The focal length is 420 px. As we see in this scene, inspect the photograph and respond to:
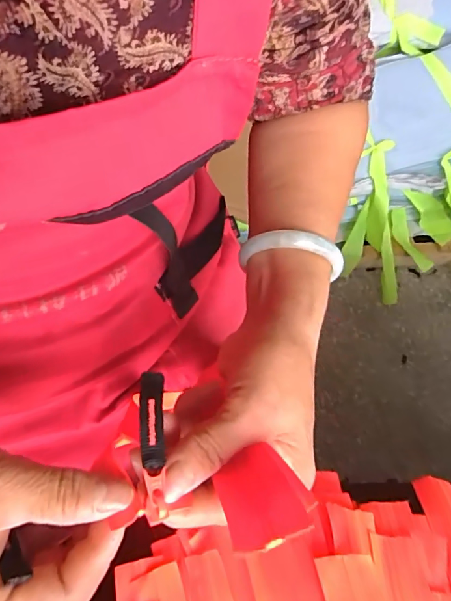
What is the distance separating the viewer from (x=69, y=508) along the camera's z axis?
18.1 centimetres

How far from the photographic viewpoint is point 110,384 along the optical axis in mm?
322

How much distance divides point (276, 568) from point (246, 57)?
0.286 metres

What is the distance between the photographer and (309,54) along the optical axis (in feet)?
0.867

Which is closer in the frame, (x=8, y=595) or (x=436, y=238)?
(x=8, y=595)

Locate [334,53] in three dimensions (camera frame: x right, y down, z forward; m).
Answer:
(0.069, -0.163, 0.272)

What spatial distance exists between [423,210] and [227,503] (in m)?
1.075

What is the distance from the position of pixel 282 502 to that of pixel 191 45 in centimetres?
19.9

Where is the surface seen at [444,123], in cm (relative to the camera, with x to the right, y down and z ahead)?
(53.1, -44.3, 107.1)

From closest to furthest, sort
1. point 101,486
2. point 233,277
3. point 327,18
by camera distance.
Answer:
point 101,486, point 327,18, point 233,277

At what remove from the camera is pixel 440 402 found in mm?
1111

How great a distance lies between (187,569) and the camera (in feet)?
0.920

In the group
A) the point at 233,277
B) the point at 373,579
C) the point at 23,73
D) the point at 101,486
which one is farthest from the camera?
the point at 233,277

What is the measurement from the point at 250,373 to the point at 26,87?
0.165m

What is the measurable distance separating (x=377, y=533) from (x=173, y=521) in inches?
6.37

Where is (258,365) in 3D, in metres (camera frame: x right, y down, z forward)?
(0.014, 0.031, 0.214)

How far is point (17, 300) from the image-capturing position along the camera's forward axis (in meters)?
0.235

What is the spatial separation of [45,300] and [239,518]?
159 mm

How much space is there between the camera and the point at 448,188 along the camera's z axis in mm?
1016

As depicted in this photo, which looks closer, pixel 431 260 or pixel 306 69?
pixel 306 69

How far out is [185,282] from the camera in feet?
1.077

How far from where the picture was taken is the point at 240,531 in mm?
181

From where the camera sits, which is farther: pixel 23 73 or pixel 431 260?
pixel 431 260
